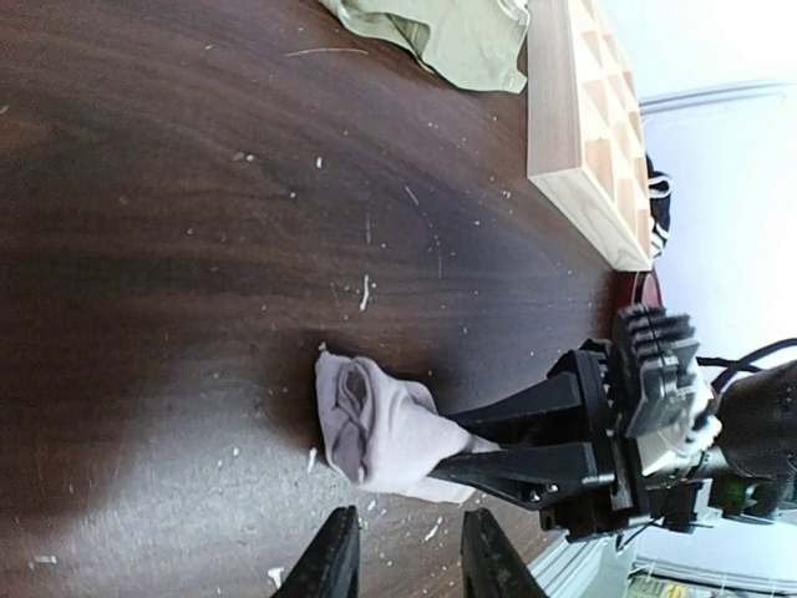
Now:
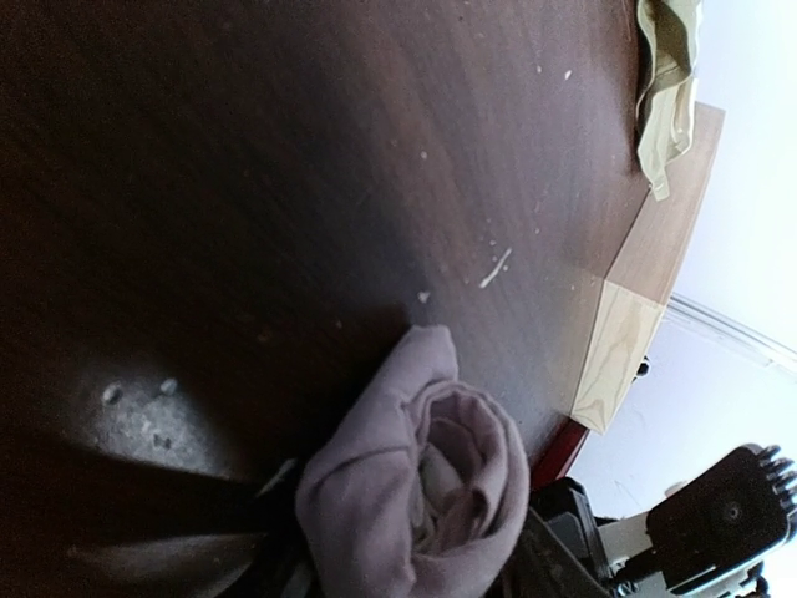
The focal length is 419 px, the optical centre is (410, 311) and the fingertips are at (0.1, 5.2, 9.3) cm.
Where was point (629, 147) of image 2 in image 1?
[450, 90]
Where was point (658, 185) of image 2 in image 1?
[508, 83]
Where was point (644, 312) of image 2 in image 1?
[574, 178]
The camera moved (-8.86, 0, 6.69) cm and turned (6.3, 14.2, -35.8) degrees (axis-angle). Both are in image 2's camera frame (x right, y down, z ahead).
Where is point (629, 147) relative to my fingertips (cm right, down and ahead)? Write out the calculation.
Same point in image 1: (450, 90)
Lens distortion: too large to triangulate
Depth by eye ≈ 20.1 cm
Right of the camera ≈ 12.3 cm
Down from the camera ≈ -9.2 cm
Offset = (right, down, depth) − fingertips = (12.3, -9.2, 20.1) − (0.1, 5.2, 9.3) = (12.2, -14.4, 10.8) cm
Between the fingers? no
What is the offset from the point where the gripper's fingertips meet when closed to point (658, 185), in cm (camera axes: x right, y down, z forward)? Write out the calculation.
Same point in image 1: (508, 83)
Lens distortion: too large to triangulate
Depth by eye ≈ 24.2 cm
Right of the camera ≈ 16.8 cm
Down from the camera ≈ -8.6 cm
Offset = (right, down, depth) − fingertips = (16.8, -8.6, 24.2) − (0.1, 5.2, 9.3) = (16.7, -13.8, 14.9) cm
Between the fingers? no
